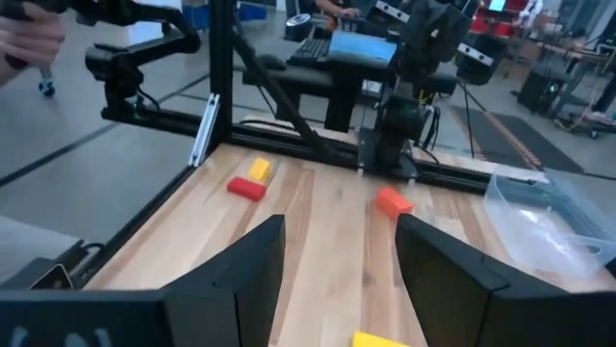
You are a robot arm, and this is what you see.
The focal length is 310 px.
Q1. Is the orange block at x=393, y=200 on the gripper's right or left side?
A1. Right.

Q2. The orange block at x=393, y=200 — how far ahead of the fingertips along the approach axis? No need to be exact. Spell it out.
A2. Thirty-nine centimetres.

